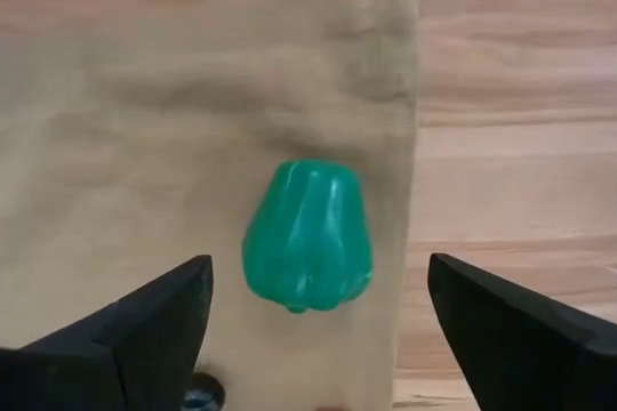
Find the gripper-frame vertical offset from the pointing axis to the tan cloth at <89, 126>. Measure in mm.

up: 33 millimeters

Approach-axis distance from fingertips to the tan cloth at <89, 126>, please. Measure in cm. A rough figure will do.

6 centimeters

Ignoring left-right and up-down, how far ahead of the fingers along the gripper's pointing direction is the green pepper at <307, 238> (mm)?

24 millimeters

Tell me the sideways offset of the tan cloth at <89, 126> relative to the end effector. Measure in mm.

left: 94 millimeters

